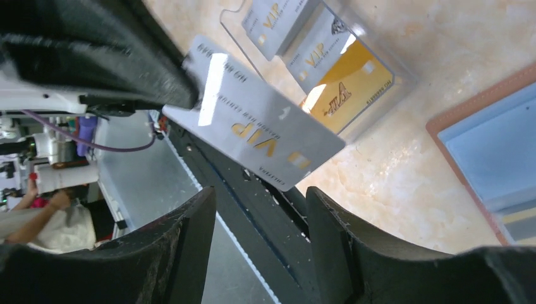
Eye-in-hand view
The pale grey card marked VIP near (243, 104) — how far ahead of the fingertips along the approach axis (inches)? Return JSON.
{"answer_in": 0.9}

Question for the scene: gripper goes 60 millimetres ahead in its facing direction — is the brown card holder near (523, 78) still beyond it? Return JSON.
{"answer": true}

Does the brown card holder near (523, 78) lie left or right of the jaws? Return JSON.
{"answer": "right"}

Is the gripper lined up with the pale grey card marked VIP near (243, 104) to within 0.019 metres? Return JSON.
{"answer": false}

